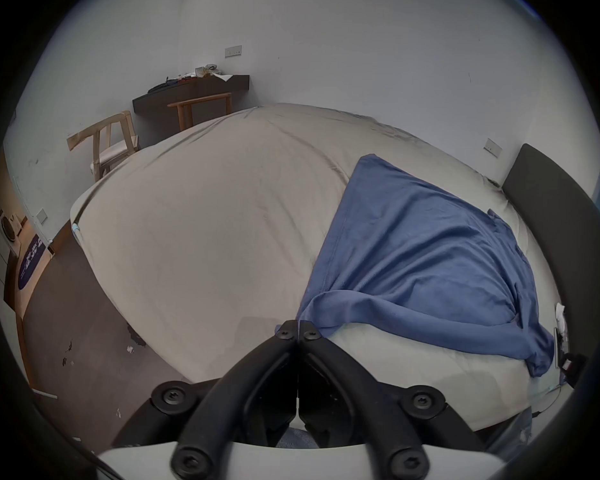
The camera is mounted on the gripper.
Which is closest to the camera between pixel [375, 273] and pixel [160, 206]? Pixel [375, 273].
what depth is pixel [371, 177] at 396 mm.
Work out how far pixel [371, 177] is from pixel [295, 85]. 1232 mm.
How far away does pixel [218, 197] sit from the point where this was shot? 292 mm.
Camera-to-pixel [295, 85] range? 1059 mm.
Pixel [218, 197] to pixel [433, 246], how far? 385 mm.
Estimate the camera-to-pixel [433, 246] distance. 265 mm.
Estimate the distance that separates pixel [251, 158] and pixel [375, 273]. 365 mm.
